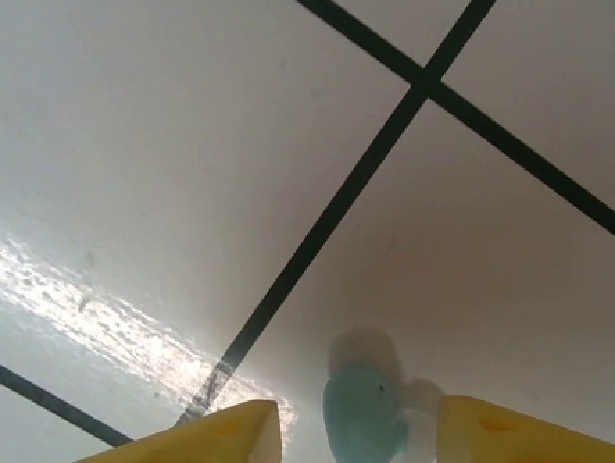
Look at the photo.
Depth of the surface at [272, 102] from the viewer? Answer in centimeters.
10.5
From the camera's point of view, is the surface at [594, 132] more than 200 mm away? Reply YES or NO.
NO
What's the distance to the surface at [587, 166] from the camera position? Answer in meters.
0.106
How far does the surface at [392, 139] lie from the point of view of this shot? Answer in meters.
0.106
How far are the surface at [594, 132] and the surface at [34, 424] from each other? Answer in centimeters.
13.3
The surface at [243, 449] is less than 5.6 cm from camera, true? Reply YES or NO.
NO
